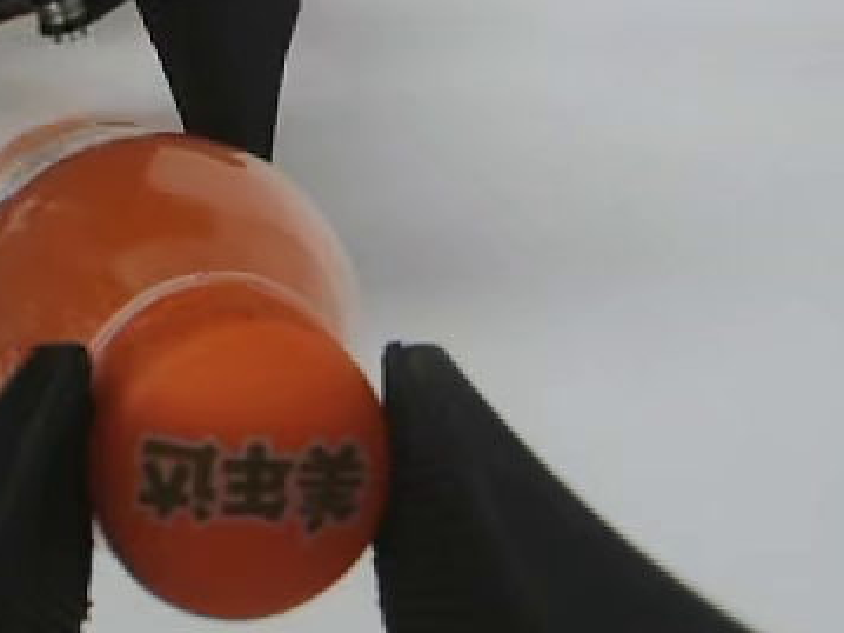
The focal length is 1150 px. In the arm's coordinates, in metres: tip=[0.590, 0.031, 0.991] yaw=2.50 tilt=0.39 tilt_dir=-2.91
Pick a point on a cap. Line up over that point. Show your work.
Cap: at (236, 471)
Going straight down, the gripper lands at: (241, 436)
Error right in the image ~ -0.005 m
Error up in the image ~ 0.001 m
Image right, in the arm's axes = (cos(yaw), sin(yaw)) = (cos(2.50), sin(2.50)) = (-0.801, 0.598)
Image up, in the arm's axes = (-sin(yaw), cos(yaw)) = (-0.598, -0.801)
Move = error right * image right + error up * image up = -0.005 * (-0.801, 0.598) + 0.001 * (-0.598, -0.801) = (0.003, -0.004) m
Target = tip + move = (0.590, 0.031) + (0.003, -0.004) = (0.593, 0.027) m
Length of the move = sqrt(0.003**2 + (-0.004)**2) = 0.005 m
Lined up before moving (within 0.02 m)? 0.005 < 0.02, so yes
